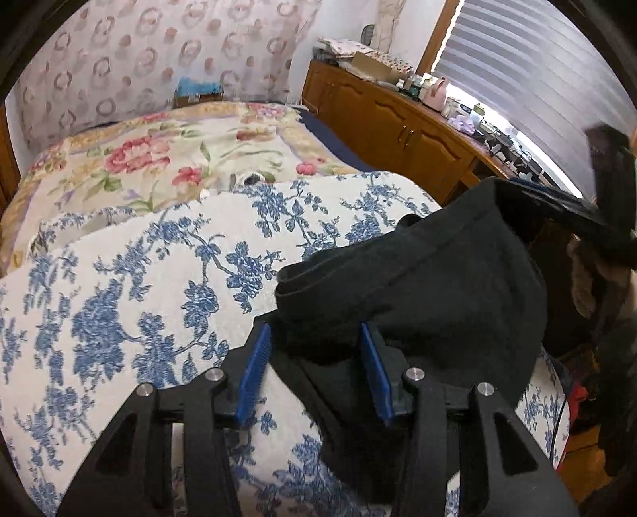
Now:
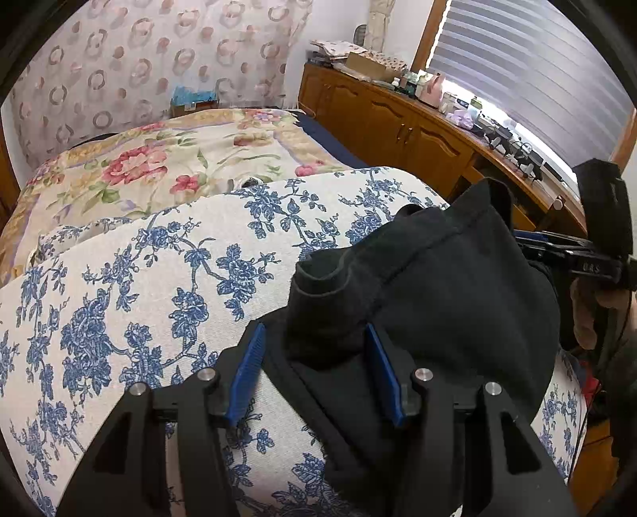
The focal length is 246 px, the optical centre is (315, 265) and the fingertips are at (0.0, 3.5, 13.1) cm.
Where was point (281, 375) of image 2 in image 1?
[284, 366]
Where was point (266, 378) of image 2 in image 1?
[270, 368]
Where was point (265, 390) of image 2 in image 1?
[272, 376]
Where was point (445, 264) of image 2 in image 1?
[440, 270]
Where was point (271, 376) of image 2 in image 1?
[275, 366]
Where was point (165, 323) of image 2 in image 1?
[177, 313]
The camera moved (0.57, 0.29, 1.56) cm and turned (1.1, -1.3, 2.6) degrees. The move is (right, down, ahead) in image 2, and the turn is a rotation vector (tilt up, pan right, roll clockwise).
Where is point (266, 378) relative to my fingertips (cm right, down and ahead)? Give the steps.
Same point in image 1: (270, 368)
Lens distortion: too large to triangulate
Estimated depth ~ 11.6 cm
Right of the camera ~ -2.6 cm
Down from the camera ~ 5.9 cm
From the fingertips = (right, down, depth) - fingertips = (-2.6, 5.9, 11.6) - (0.0, 3.5, 13.1) = (-2.6, 2.4, -1.5) cm
Between the fingers? no
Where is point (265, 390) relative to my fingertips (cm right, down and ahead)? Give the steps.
Same point in image 1: (272, 376)
Lens distortion: large, but it has little effect on this depth
Without the rotation = (272, 376) rotated by (-1.1, 1.3, -2.6) degrees = (283, 383)
Shift in x = 283 - 265 = 18 px
Pixels from centre = 283 - 315 = -32 px
Depth = (focal length * move right - pixels from centre * move ahead) / shift = (246 * 0.57 - (-32) * 1.56) / 18 = (140.22 - (-49.92)) / 18 = 190.14 / 18 = 10.6 cm
Right of the camera ~ -2.4 cm
Down from the camera ~ 6.1 cm
From the fingertips = (right, down, depth) - fingertips = (-2.4, 6.1, 10.6) - (0.0, 3.5, 13.1) = (-2.4, 2.6, -2.5) cm
Between the fingers? no
